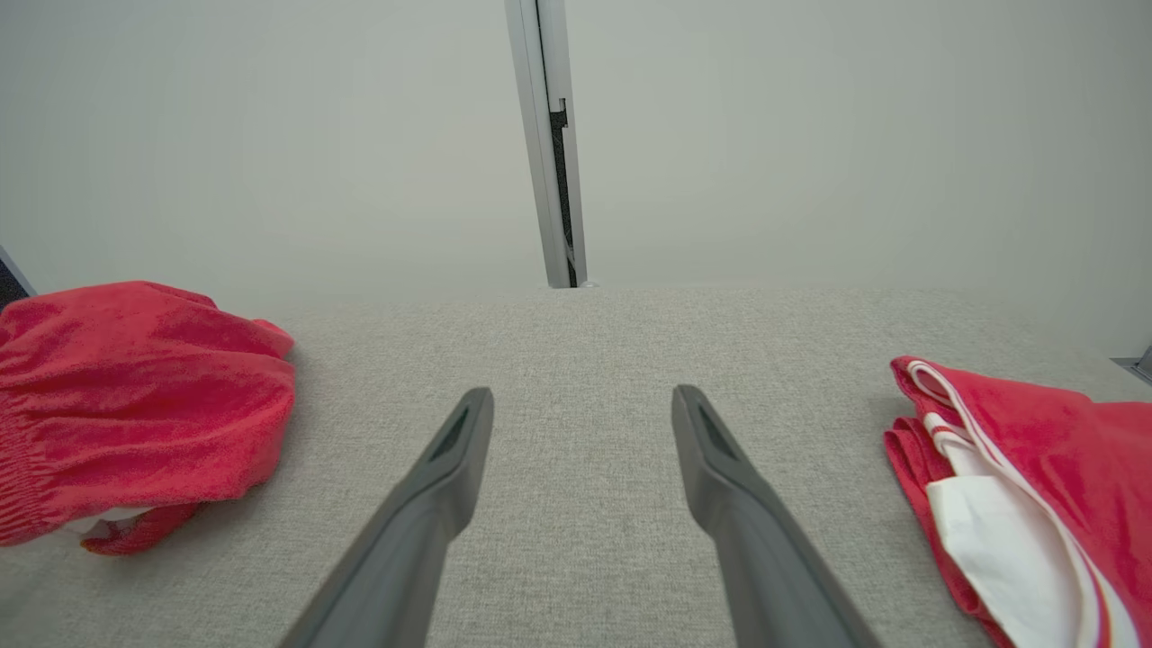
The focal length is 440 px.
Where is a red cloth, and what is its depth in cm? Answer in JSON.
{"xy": [149, 379], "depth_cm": 19.4}
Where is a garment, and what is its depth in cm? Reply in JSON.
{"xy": [1021, 457], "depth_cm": 17.5}
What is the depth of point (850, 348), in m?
0.288
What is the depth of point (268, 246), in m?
0.713
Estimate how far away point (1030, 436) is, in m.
0.178
